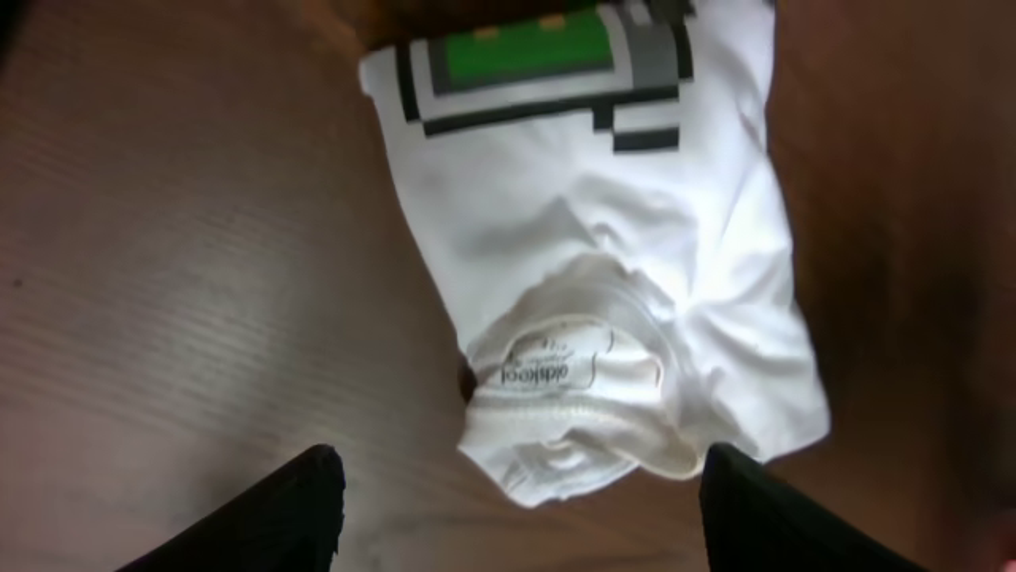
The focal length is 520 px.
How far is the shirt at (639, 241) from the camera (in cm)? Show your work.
Physical span ≈ 15.6 cm
Opposite edges: (433, 280), (786, 215)
Span in the image = √((786 - 433)² + (280 - 215)²) = 359 px
Depth = focal length × physical span / span in the image = 520 × 15.6 / 359 = 22.6 cm
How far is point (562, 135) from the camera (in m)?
0.194
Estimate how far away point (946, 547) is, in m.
0.436
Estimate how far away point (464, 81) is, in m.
0.183
